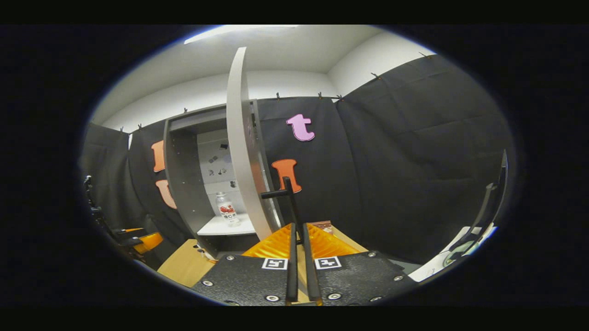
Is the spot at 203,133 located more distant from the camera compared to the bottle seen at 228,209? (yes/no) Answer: yes
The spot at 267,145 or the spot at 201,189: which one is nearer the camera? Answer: the spot at 201,189
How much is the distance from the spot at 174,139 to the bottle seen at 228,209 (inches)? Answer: ~18.2 inches
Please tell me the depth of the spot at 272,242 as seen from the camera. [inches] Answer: ~3.8 inches
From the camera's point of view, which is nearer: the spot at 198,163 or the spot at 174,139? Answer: the spot at 174,139
